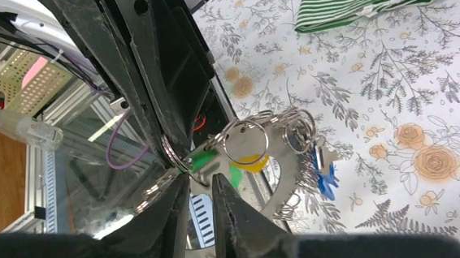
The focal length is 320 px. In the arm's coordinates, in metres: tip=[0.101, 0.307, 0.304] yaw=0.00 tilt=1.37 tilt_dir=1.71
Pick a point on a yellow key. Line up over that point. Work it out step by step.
Yellow key: at (254, 168)
Spot straight below the gripper: (344, 248)
Offset right in the picture ≈ 0.014 m, after correcting for the viewing angle (in raw pixels, the point is left of the landing spot)
Offset up in the picture ≈ 0.011 m
Picture right, in the arm's axes = (cos(yaw), sin(yaw)) = (cos(0.00), sin(0.00)) = (1.000, 0.000)
Picture up, in the arm's axes = (-sin(yaw), cos(yaw)) = (0.000, 1.000)
Move = offset right × picture right + offset up × picture up = 0.014 × (1.000, 0.000) + 0.011 × (0.000, 1.000) = (0.014, 0.011) m
New position = tip + move = (0.101, 0.307) + (0.014, 0.011) = (0.115, 0.318) m
Distance to move = √(0.014² + 0.011²) = 0.018 m
Lined up before moving (within 0.02 m)? 0.018 < 0.02, so yes
